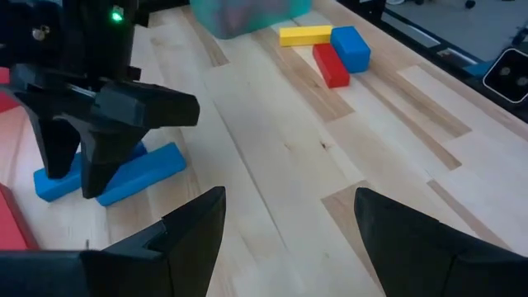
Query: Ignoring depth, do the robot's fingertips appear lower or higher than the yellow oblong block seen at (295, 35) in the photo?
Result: Lower.
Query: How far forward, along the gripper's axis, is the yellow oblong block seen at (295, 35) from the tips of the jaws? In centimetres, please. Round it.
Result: Around 30cm.
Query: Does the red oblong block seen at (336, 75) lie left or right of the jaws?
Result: Right.
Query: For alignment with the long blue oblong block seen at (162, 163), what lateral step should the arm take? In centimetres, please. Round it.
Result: 10cm left.
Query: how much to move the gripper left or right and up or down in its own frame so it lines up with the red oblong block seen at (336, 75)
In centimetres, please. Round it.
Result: 7cm right / 3cm up.
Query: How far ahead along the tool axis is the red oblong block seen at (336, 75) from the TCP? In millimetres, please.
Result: Around 218mm.
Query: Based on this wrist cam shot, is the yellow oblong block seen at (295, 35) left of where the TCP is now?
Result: No.
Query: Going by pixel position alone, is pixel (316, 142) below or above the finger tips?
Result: Above.
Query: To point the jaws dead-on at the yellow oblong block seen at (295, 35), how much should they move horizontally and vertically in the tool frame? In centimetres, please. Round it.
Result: 3cm right / 8cm up.
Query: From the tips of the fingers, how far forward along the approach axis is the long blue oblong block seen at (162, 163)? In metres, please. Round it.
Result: Around 0.12m.
